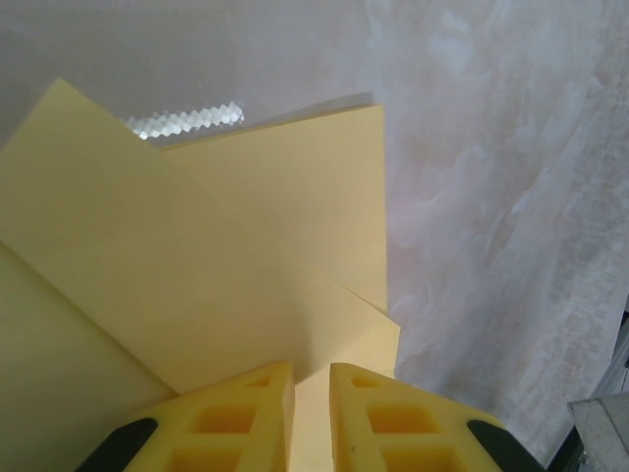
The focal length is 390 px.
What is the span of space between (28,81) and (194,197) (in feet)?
0.090

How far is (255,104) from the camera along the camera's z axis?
70 mm

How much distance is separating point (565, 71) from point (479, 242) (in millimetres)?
82

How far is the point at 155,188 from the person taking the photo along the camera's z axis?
0.204ft

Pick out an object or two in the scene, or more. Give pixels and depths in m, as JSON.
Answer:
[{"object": "paper", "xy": [226, 246], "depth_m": 0.073}]

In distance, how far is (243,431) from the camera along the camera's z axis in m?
0.071

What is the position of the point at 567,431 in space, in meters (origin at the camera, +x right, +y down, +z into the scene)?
(0.246, 0.182, 0.362)

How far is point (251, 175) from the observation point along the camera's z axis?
0.240 ft

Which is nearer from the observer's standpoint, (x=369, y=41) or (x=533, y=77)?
(x=369, y=41)

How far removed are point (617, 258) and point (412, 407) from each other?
34.4cm

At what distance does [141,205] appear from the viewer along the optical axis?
61mm

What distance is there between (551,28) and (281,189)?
130 mm

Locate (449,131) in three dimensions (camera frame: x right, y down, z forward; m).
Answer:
(0.041, -0.032, 0.113)

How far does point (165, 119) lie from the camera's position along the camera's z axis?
0.061m

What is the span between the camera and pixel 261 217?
0.077 m

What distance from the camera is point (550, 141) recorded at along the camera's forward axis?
0.164 m
